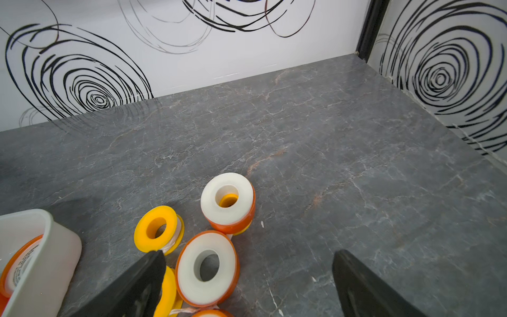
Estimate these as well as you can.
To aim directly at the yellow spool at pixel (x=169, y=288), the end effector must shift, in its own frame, down.
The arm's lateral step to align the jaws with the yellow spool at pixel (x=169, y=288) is 8.7 cm left.
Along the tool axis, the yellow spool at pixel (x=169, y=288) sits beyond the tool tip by 5.1 cm.
